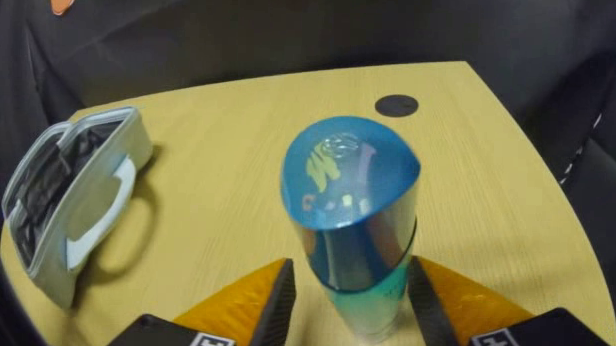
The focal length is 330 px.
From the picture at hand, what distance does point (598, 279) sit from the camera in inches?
6.47

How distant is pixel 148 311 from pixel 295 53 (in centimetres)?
52.2

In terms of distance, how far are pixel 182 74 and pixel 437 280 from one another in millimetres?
661

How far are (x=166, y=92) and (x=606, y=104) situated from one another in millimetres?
950

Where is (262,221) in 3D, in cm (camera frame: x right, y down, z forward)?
(-4.2, 5.0, 29.7)

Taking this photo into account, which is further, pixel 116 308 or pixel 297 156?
pixel 116 308

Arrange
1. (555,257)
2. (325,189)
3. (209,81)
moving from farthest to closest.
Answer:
(209,81) > (555,257) > (325,189)

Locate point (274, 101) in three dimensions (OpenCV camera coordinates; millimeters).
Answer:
(-51, -120, 476)

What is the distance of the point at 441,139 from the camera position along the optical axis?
1.083 ft

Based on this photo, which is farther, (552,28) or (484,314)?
(552,28)

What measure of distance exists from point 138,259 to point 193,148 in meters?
0.19

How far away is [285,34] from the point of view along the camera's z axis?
54.4 cm

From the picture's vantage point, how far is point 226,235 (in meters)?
0.29

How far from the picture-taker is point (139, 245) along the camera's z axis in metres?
0.30

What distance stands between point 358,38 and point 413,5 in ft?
0.39

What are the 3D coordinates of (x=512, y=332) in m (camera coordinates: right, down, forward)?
(0.059, 0.057, 0.074)

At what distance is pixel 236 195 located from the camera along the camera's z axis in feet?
1.09

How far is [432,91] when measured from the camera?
41.5 cm

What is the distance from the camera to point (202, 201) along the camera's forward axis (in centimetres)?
33.5

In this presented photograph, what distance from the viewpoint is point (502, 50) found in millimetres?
492

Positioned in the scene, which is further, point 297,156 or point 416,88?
point 416,88

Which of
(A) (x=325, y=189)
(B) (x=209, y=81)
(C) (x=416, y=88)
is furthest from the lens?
(B) (x=209, y=81)

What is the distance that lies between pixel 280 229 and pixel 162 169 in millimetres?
208
